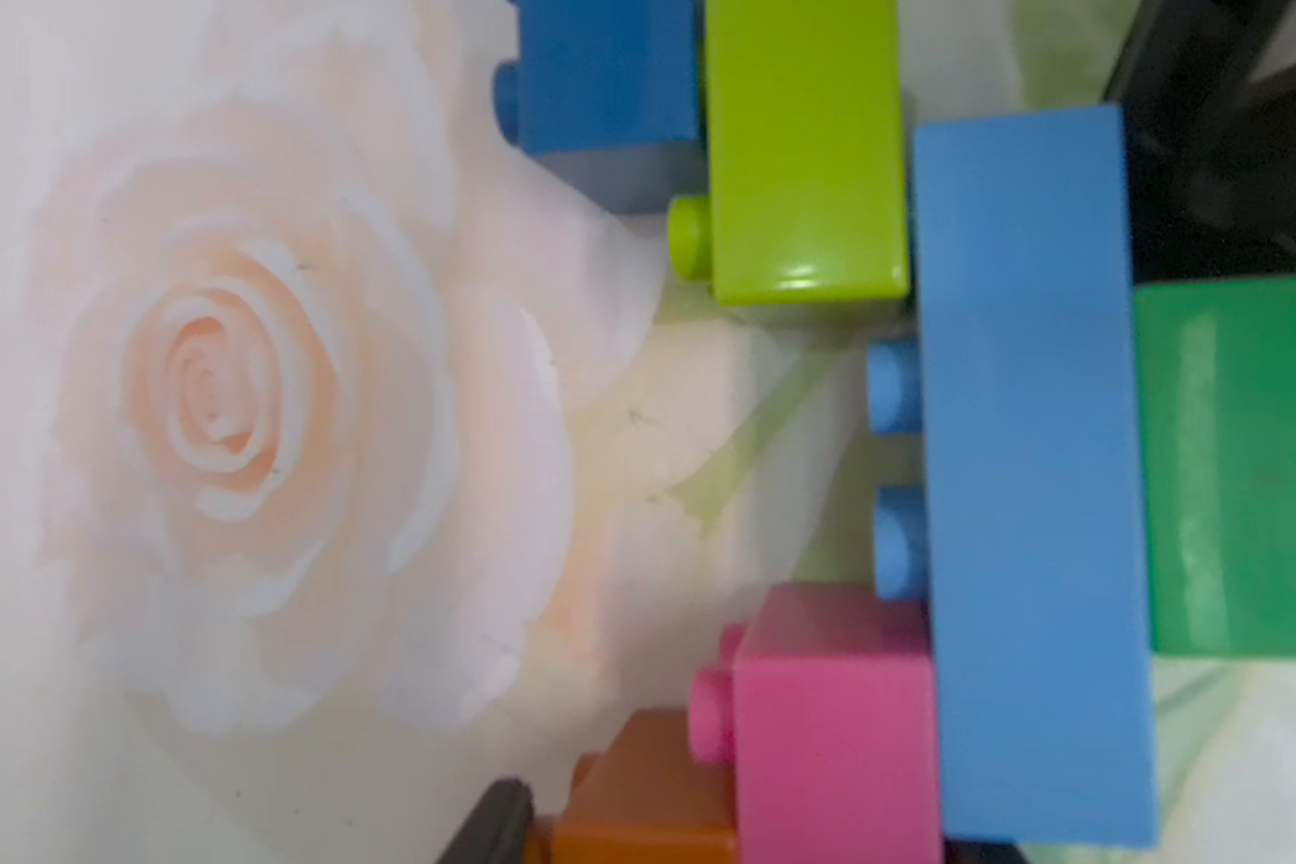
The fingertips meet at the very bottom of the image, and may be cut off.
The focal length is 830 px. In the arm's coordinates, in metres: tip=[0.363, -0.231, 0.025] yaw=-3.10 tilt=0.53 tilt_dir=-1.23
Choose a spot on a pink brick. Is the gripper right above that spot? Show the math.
Pink brick: at (817, 695)
Spot straight below the gripper: (738, 829)
Gap right in the image ≈ 0.010 m
Gap up in the image ≈ 0.019 m
Image right, in the arm's axes = (cos(yaw), sin(yaw)) = (cos(-3.10), sin(-3.10)) = (-0.999, -0.042)
Image up, in the arm's axes = (-sin(yaw), cos(yaw)) = (0.042, -0.999)
Move = gap right × image right + gap up × image up = 0.010 × (-0.999, -0.042) + 0.019 × (0.042, -0.999) = (-0.009, -0.019) m
New position = tip + move = (0.363, -0.231) + (-0.009, -0.019) = (0.354, -0.250) m
Distance to move = √((-0.009)² + (-0.019)²) = 0.021 m
Lined up (within 0.02 m)? 0.021 ≥ 0.02, so no
